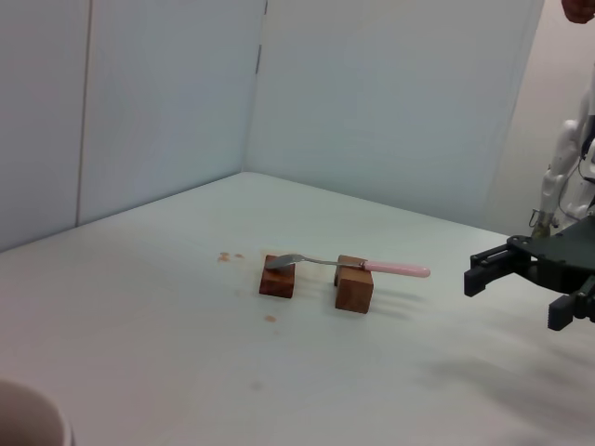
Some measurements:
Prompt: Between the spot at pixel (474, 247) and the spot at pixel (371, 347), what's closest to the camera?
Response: spot at pixel (371, 347)

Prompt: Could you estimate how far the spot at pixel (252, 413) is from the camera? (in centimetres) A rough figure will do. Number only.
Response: 35

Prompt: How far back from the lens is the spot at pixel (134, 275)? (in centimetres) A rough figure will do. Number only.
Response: 50

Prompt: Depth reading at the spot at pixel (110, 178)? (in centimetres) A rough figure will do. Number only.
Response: 61

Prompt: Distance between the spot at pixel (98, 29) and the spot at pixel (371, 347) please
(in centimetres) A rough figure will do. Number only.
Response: 38

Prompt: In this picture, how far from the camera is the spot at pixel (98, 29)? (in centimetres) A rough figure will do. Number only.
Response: 54

